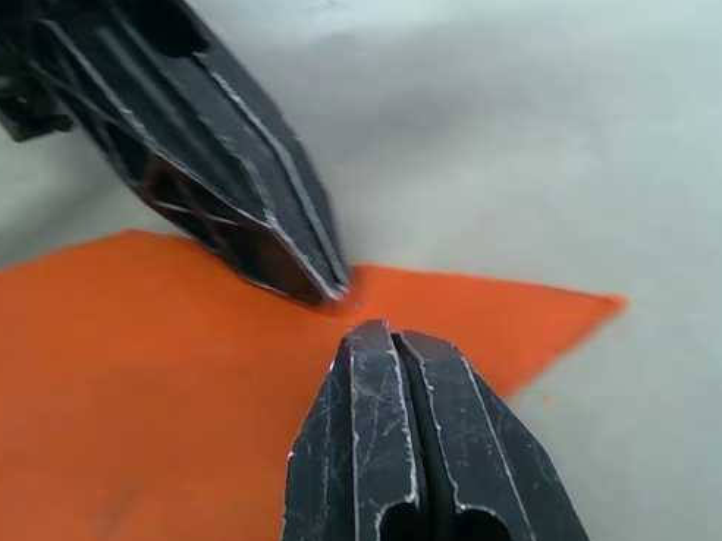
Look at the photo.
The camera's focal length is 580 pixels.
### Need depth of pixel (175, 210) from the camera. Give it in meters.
It's about 0.111 m away.

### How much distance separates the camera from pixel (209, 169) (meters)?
Approximately 0.100 m.

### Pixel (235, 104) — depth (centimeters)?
It's about 10.7 cm away.

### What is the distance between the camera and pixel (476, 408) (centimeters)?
Close to 7.0 cm.

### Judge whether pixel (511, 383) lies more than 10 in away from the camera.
no

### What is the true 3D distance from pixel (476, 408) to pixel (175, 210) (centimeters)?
The distance is about 7.1 cm.

